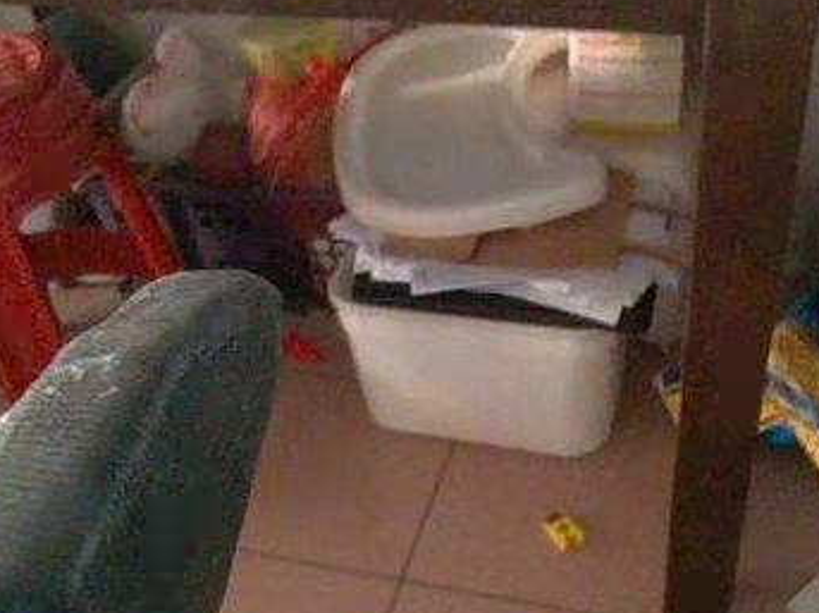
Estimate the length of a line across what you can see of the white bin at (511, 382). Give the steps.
Actual size ≈ 29.8 cm
Edge pixels: (350, 342), (614, 409)
Size in pixels = sqrt((614 - 350)^2 + (409 - 342)^2) = 272 px
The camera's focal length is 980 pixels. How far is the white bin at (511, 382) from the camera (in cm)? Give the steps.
Depth = focal length * actual size / size in pixels = 980 * 29.8 / 272 = 107.4 cm
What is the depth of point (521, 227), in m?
1.03
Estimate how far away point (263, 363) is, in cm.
9.5
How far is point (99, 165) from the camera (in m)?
1.03
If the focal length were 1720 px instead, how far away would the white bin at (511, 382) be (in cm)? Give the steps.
Depth = focal length * actual size / size in pixels = 1720 * 29.8 / 272 = 188.4 cm
